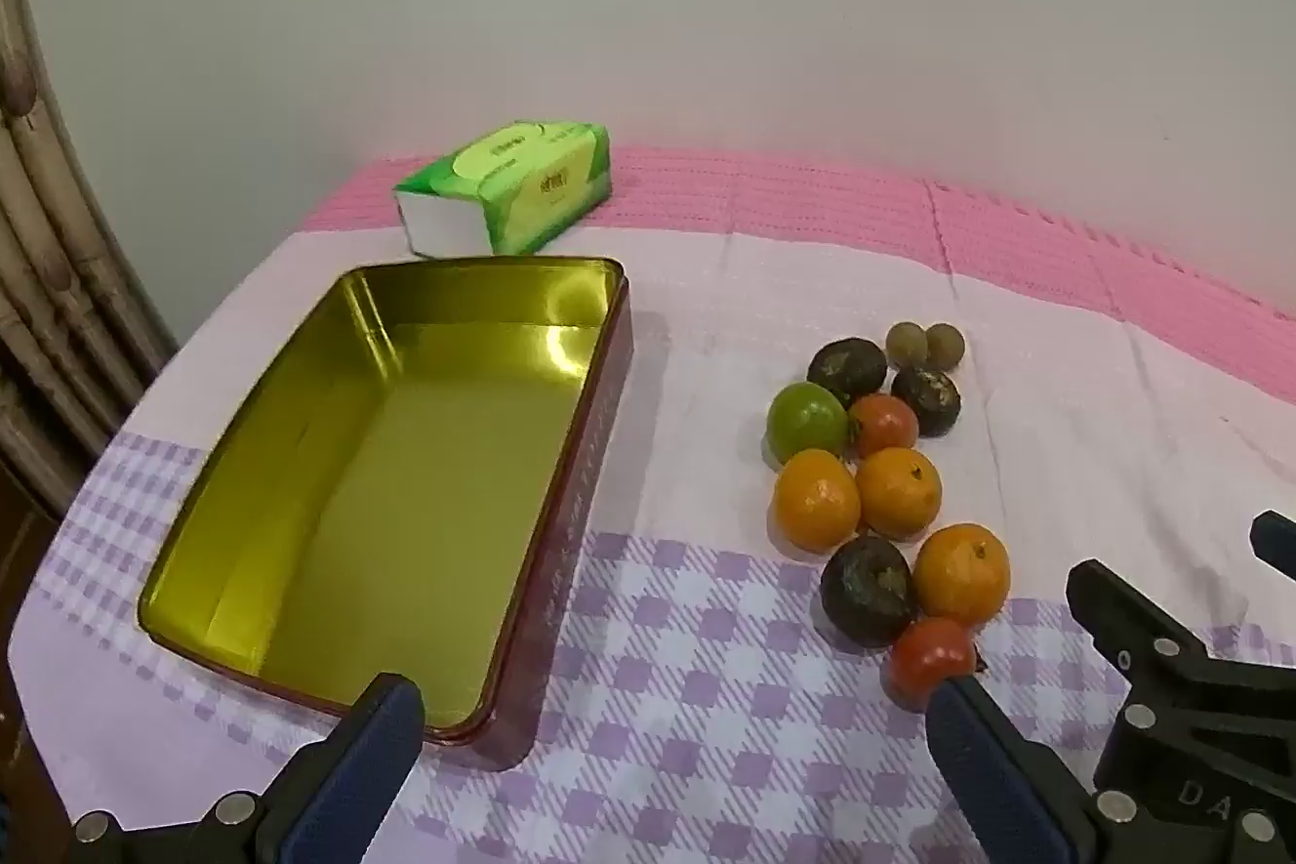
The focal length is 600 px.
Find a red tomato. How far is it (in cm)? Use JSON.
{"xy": [935, 649], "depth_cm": 19.5}
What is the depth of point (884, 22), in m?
0.340
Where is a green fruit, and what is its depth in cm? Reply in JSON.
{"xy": [805, 416], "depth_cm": 25.1}
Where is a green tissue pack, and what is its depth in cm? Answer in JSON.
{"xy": [523, 182], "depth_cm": 34.0}
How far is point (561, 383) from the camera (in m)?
0.305
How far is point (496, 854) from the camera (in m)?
0.179
